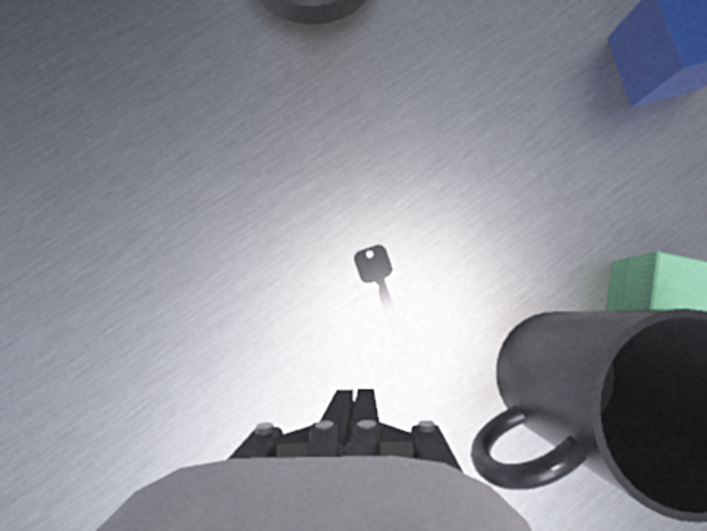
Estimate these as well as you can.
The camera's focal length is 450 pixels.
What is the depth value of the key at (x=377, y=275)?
263mm
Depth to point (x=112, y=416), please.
259mm
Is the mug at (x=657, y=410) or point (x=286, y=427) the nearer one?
The mug at (x=657, y=410)
